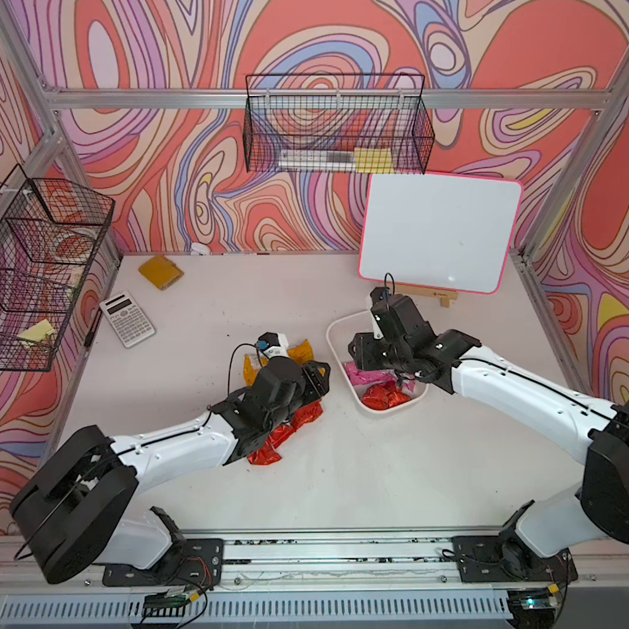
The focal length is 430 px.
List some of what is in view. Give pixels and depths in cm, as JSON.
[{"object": "green circuit board", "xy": [170, 603], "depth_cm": 71.5}, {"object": "yellow note in left basket", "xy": [41, 331], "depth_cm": 72.5}, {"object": "grey calculator", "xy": [125, 317], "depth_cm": 106.9}, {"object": "yellow square pad", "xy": [162, 272], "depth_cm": 118.0}, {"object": "yellow sticky notes", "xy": [369, 160], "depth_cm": 83.6}, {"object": "pink framed whiteboard", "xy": [439, 232], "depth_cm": 102.7}]
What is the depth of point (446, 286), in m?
1.07
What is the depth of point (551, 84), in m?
0.92
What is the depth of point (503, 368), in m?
0.55
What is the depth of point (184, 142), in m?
1.01
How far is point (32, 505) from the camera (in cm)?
44.1
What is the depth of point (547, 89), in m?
0.92
